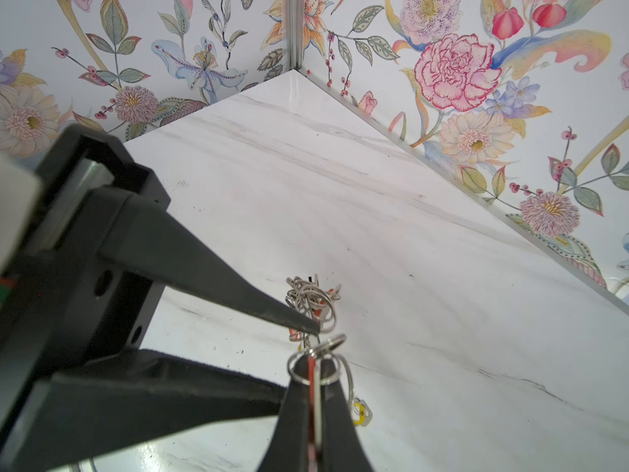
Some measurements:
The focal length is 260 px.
<question>What's the front-to-back distance from the yellow-tagged key @ <360, 410> to the spot at pixel <212, 176>, relative to the camera?</question>
<answer>From the camera, the spot at pixel <212, 176> is more distant than the yellow-tagged key @ <360, 410> by 17.3 cm.</answer>
<question>How far does the spot at pixel <616, 254> lie from the point of view of this shot?</question>
<answer>From where the picture was taken, the spot at pixel <616, 254> is about 47.4 cm away.</answer>
<question>Which is nearer in depth, the spot at pixel <213, 196> or the spot at pixel <239, 300>?</question>
<answer>In the comparison between the spot at pixel <213, 196> and the spot at pixel <239, 300>, the closer to the camera is the spot at pixel <239, 300>.</answer>
<question>Compute the depth of the spot at pixel <102, 447> in camera coordinates.</question>
<answer>From where the picture was taken, the spot at pixel <102, 447> is about 6.9 cm away.</answer>
<question>How much deeper does the spot at pixel <198, 80> sit in the image than the spot at pixel <418, 207>?</question>
<answer>From the camera, the spot at pixel <198, 80> is more distant than the spot at pixel <418, 207> by 10.9 cm.</answer>
<question>What is the true 3D distance from the yellow-tagged key @ <360, 410> to the spot at pixel <239, 300>?</question>
<answer>The Euclidean distance from the yellow-tagged key @ <360, 410> to the spot at pixel <239, 300> measures 33.9 cm.</answer>
